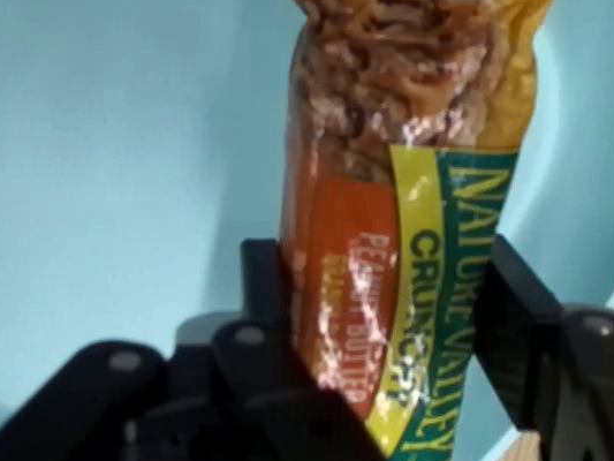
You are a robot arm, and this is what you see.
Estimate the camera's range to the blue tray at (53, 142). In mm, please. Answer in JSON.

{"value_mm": 191}

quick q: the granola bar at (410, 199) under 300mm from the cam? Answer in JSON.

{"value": true}

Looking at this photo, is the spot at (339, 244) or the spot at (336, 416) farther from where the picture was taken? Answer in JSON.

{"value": "spot at (339, 244)"}

